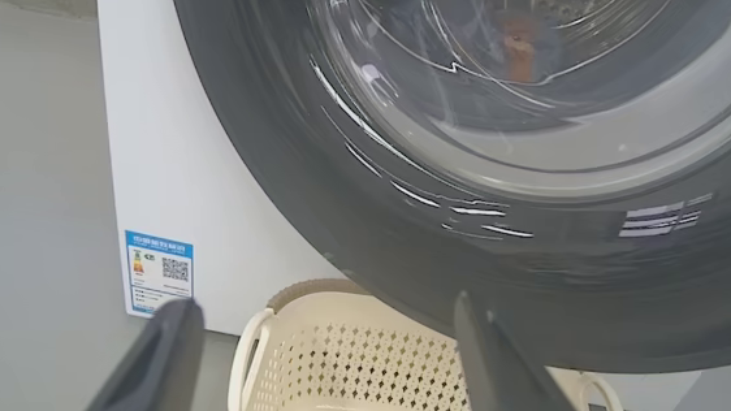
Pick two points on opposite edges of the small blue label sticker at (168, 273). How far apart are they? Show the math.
Physical span ~ 6.3 cm
Edges: (128, 273), (193, 273)
Span in the image = 193 - 128 = 65 px
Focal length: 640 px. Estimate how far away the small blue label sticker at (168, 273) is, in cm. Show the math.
Depth = focal length * physical span / span in the image = 640 * 6.3 / 65 = 62.0 cm
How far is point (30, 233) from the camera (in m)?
0.711
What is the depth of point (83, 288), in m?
0.663
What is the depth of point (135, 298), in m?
0.615
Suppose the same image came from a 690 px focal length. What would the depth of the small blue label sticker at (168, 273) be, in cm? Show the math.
Depth = focal length * physical span / span in the image = 690 * 6.3 / 65 = 66.9 cm
